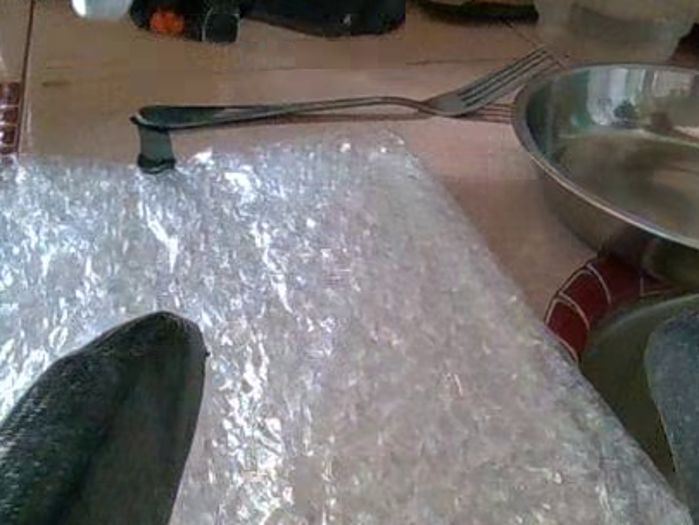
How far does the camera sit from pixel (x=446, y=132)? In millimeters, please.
323 mm
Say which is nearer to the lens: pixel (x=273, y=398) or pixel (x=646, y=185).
pixel (x=273, y=398)
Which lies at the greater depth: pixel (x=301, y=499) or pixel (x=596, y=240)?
pixel (x=596, y=240)
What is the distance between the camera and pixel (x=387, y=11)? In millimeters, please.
266 mm
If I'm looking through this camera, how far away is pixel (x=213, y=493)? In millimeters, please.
148 mm
